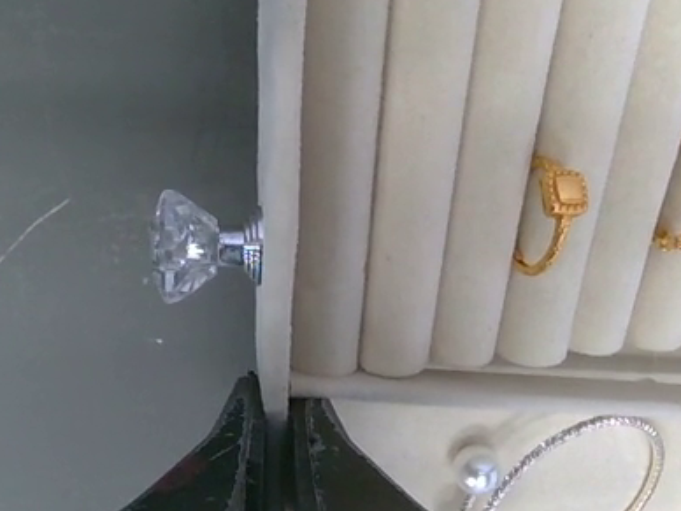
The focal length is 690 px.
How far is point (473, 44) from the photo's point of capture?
140 millimetres

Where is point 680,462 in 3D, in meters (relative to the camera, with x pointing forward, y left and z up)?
(0.206, -0.101, -0.062)

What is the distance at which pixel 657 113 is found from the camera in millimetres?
150

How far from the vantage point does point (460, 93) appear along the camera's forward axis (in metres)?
0.143

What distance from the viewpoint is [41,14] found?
0.157 metres

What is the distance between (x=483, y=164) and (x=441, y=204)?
0.041ft

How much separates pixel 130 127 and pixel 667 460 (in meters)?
0.180

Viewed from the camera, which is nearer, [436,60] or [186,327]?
[436,60]

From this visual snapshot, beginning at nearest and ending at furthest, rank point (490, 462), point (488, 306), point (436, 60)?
point (436, 60) < point (488, 306) < point (490, 462)

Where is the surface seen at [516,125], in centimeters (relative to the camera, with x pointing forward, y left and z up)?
(14.7, -3.7, 2.7)

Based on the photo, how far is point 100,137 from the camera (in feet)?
0.572

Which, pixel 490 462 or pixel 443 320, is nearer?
pixel 443 320

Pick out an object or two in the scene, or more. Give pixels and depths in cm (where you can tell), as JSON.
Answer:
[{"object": "beige tray", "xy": [281, 65], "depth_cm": 11.0}, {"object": "thin silver wire bracelet", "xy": [566, 443]}, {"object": "pearl", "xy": [478, 473], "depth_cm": 19.0}]

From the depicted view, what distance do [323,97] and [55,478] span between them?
0.526ft

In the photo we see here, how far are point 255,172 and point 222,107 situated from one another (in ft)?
0.069

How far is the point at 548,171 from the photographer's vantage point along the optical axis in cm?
15.1

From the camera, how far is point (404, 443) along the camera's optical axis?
18.7 cm

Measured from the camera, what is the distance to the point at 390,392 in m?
0.165
